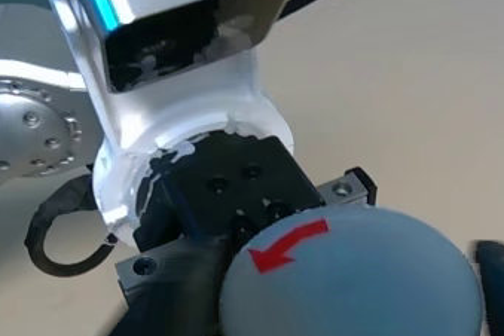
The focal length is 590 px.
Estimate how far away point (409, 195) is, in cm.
40.6
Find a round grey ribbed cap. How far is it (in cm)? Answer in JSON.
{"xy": [353, 308], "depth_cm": 11.6}
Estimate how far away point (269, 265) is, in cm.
12.5
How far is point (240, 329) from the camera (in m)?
0.115
